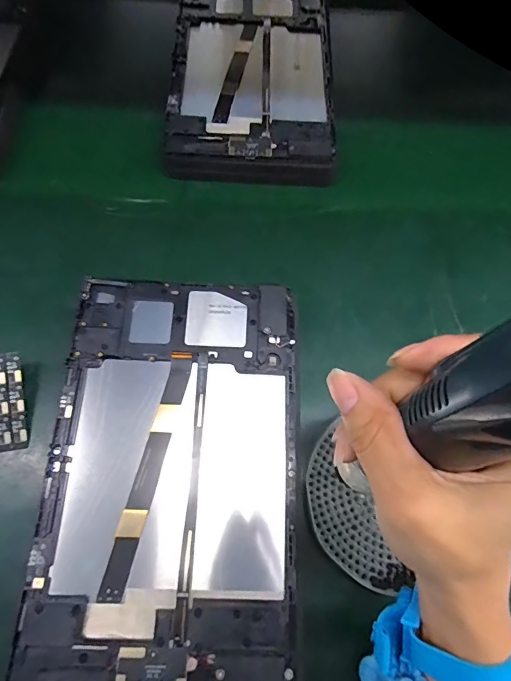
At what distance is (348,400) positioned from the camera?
16.9 cm

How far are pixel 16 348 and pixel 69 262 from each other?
0.074 meters

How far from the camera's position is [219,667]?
222 millimetres

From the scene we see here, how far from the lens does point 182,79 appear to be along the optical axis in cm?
39.5

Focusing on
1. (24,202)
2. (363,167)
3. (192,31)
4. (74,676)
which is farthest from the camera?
(192,31)

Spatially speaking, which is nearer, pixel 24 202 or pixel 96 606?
pixel 96 606

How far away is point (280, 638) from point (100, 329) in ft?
0.704

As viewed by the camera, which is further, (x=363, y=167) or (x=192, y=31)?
(x=192, y=31)

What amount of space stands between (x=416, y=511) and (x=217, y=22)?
19.21 inches

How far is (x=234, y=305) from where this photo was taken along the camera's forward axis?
0.297 metres

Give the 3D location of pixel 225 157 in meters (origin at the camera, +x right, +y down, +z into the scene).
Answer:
(-0.026, -0.156, 0.356)

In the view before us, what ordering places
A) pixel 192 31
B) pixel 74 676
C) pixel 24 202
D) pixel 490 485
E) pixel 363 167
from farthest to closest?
pixel 192 31 → pixel 363 167 → pixel 24 202 → pixel 74 676 → pixel 490 485

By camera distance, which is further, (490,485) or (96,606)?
(96,606)

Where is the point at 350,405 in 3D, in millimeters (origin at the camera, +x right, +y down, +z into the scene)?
(38, 26, 168)

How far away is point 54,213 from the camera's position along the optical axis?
33.6 centimetres

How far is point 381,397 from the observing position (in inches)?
6.42

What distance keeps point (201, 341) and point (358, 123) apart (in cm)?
26.9

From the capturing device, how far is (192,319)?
0.957 feet

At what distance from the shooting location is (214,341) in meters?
0.286

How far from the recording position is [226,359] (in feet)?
0.926

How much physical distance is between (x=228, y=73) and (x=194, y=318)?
0.845 feet

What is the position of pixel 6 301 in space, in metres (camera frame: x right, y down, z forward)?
(-0.185, -0.029, 0.312)

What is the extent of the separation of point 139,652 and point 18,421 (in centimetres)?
16.0
